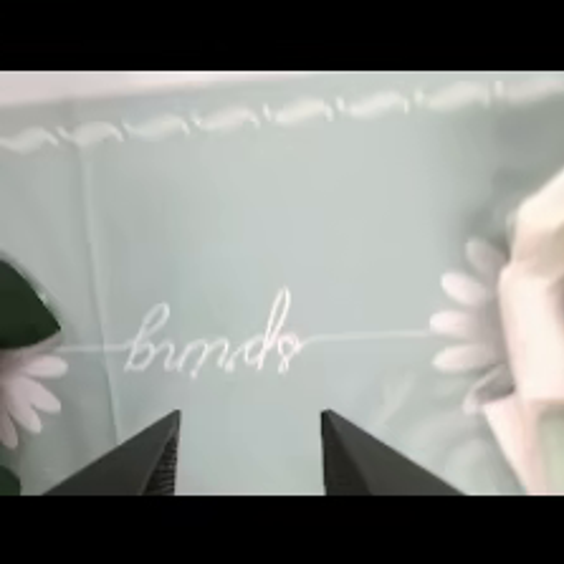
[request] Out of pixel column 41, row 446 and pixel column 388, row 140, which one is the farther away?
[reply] Pixel column 41, row 446.
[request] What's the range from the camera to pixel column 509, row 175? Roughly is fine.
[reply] ~294mm.
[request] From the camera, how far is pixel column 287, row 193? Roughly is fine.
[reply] ~307mm.
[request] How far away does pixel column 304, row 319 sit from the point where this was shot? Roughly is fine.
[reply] ~316mm.
